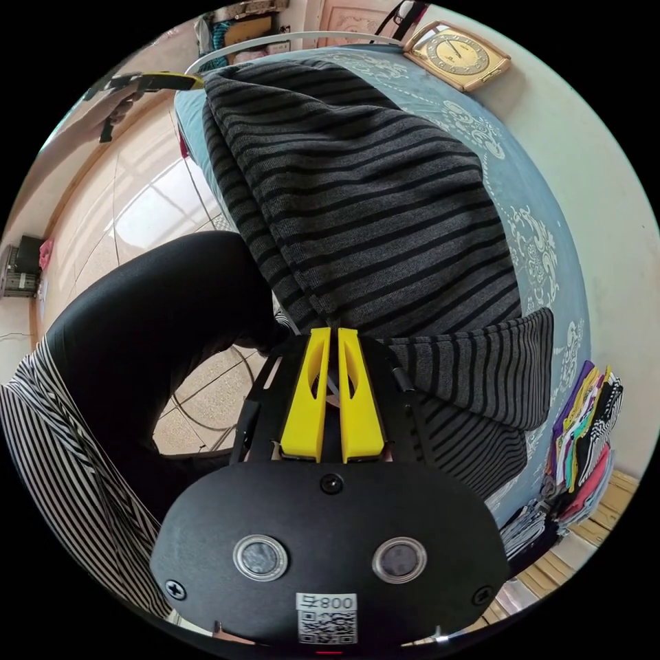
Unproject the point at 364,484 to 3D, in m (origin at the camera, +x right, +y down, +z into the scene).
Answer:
(0.008, 0.041, 0.044)

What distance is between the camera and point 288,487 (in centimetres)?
4.3

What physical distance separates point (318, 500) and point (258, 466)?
2.0 centimetres

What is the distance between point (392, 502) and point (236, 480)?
4.5 centimetres

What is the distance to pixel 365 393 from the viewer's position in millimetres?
78

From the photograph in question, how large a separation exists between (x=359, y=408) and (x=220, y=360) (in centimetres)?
89.1

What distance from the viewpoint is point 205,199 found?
0.67m

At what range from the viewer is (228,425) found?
0.82m

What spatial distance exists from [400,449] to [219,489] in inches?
2.36

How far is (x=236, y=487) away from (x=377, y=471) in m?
0.04

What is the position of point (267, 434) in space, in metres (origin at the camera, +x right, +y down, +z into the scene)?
(-0.024, 0.035, 0.062)

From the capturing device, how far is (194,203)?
0.67 meters

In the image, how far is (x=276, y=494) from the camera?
0.04 metres

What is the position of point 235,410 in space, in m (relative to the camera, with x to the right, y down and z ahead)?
(-0.467, 0.350, 0.811)

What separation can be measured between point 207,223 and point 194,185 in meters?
0.29

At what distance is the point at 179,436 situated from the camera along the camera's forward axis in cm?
81.0

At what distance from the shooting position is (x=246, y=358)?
0.80m

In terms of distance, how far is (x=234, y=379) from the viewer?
80.0cm
